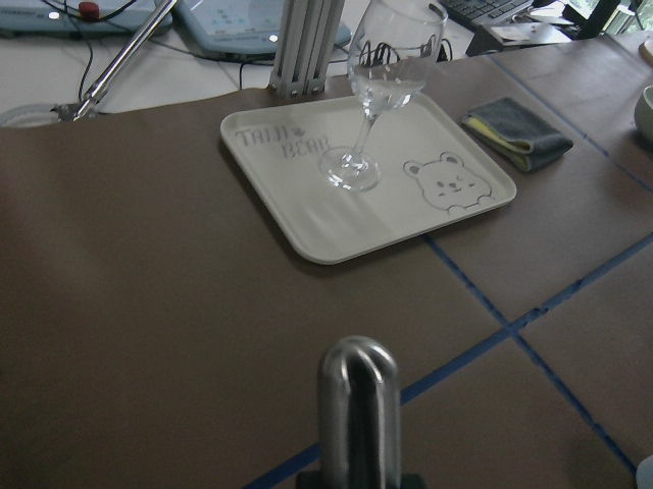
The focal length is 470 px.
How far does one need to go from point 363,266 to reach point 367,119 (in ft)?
0.492

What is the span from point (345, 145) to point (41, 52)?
1.618 feet

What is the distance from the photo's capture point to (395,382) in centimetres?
12.8

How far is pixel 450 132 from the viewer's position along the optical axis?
0.636 m

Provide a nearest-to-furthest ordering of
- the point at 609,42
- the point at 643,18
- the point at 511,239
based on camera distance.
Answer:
the point at 511,239, the point at 609,42, the point at 643,18

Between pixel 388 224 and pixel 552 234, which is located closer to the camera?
pixel 388 224

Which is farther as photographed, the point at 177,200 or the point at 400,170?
the point at 400,170

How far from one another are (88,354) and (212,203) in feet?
0.589

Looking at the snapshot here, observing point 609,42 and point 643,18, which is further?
point 643,18

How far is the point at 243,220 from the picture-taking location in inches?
18.06

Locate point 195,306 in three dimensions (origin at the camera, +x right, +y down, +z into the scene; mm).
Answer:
(-108, 49, 391)

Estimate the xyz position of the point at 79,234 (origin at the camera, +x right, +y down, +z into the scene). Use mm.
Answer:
(-212, -11, 405)

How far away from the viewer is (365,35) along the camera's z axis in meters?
0.405

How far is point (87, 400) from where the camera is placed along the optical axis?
327 millimetres

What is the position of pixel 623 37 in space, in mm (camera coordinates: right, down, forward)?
(669, -474, 1062)

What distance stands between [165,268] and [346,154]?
0.245 metres

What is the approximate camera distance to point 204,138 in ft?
1.690

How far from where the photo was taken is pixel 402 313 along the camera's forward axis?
0.439 m

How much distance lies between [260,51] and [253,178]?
415 millimetres

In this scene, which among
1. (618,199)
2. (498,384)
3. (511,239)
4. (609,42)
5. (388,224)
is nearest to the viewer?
(498,384)

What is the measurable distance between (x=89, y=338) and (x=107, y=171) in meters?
0.177

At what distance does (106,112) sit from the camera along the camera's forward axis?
0.644m

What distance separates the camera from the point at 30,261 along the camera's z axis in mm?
379
